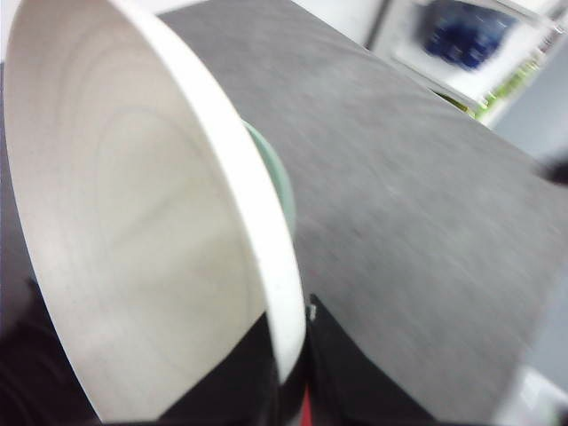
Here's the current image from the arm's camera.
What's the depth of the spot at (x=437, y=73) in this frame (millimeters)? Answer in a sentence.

The spot at (x=437, y=73) lies at roughly 1494 mm from the camera.

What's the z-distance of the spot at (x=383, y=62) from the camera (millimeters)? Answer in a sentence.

The spot at (x=383, y=62) is at a depth of 786 mm.

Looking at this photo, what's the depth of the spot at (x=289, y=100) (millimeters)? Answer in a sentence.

The spot at (x=289, y=100) sits 658 mm from the camera.

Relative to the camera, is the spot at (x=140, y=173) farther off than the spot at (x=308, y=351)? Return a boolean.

true

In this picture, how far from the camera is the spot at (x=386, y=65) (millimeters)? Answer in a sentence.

Measured from the camera, the spot at (x=386, y=65) is 782 mm away.

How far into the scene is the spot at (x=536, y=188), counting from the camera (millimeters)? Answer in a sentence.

The photo places the spot at (x=536, y=188) at a depth of 659 mm.

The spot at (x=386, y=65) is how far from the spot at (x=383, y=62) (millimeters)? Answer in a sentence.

The spot at (x=383, y=62) and the spot at (x=386, y=65) are 9 mm apart.

